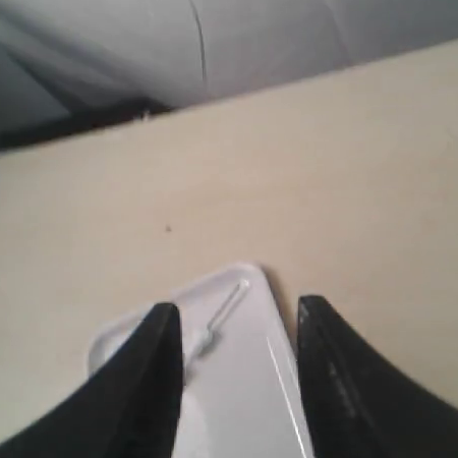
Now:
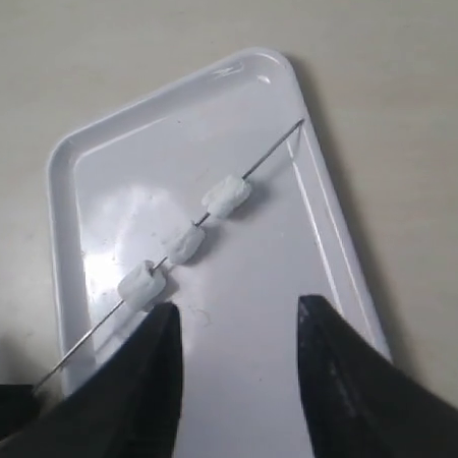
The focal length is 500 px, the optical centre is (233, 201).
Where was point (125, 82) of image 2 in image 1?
[149, 286]
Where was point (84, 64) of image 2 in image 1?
[120, 274]
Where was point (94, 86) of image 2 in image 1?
[126, 289]
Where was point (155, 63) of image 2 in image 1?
[170, 272]
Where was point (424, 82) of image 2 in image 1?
[351, 284]
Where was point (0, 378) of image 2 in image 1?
out of view
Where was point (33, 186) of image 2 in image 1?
[73, 368]
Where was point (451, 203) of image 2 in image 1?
hidden
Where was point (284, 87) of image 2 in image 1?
[259, 287]
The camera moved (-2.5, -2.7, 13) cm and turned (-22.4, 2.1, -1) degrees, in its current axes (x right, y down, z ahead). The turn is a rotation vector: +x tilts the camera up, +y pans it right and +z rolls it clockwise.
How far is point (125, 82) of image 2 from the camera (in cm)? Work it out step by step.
In image 1: (149, 286)
Lens distortion: small
Corrected for the turn = (149, 286) rotated by (22.4, -2.1, 1) degrees = (129, 86)
Parallax in x = 129 - 125 = 4 px, too small to triangulate
Depth: about 36.9 cm
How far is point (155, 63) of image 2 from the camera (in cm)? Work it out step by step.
In image 1: (170, 272)
Lens distortion: small
Corrected for the turn = (170, 272) rotated by (22.4, -2.1, 1) degrees = (150, 72)
Parallax in y = 72 - 63 = 9 px, too small to triangulate
Depth: about 36.2 cm
